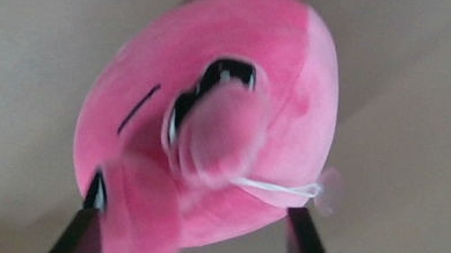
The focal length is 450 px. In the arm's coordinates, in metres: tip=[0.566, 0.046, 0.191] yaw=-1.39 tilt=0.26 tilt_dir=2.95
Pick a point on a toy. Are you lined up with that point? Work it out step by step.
Toy: at (210, 120)
Spot straight below the gripper: (201, 189)
Offset right in the image ~ 0.004 m
Offset up in the image ~ 0.029 m
Image right, in the arm's axes = (cos(yaw), sin(yaw)) = (cos(-1.39), sin(-1.39)) = (0.180, -0.984)
Image up, in the arm's axes = (-sin(yaw), cos(yaw)) = (0.984, 0.180)
Move = offset right * image right + offset up * image up = 0.004 * (0.180, -0.984) + 0.029 * (0.984, 0.180) = (0.029, 0.001) m
Goal = tip + move = (0.566, 0.046) + (0.029, 0.001) = (0.595, 0.047) m
Length of the move = sqrt(0.029**2 + 0.001**2) = 0.029 m
Lined up (within 0.02 m)? 0.029 >= 0.02, so no
